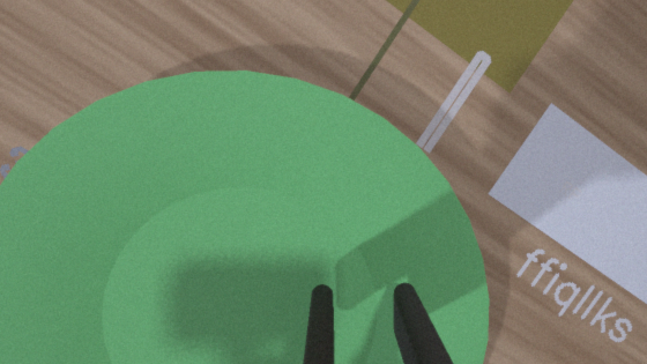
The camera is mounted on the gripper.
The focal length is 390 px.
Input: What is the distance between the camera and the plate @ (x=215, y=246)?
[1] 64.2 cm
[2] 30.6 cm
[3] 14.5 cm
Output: [3] 14.5 cm
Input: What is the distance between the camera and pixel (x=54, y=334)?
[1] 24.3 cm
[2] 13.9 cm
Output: [2] 13.9 cm
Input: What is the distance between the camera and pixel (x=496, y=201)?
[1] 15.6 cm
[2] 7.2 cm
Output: [1] 15.6 cm
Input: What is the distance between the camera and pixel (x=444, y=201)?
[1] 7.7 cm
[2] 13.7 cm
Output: [2] 13.7 cm
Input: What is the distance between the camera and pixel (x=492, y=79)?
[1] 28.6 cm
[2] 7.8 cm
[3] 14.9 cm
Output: [3] 14.9 cm
